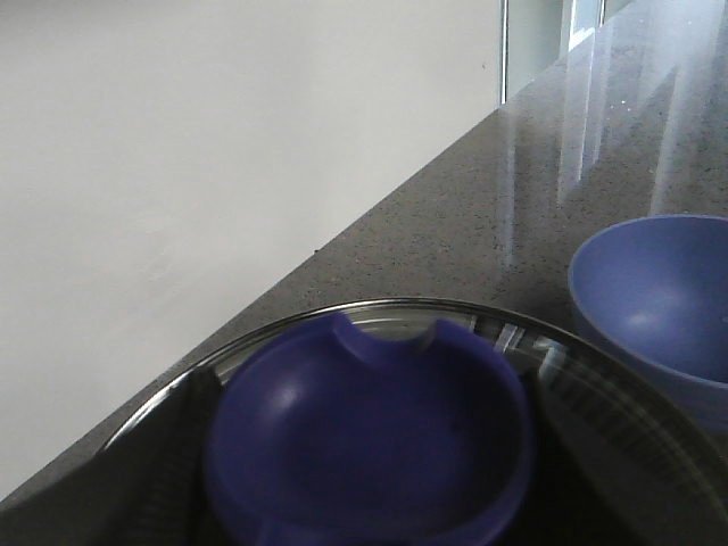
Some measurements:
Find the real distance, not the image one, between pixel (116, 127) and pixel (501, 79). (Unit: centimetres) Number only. 52
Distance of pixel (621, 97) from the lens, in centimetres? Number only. 70
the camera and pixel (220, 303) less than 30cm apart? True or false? false
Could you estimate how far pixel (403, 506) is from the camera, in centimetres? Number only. 9
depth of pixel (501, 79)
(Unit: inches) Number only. 28
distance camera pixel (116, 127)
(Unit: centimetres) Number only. 32
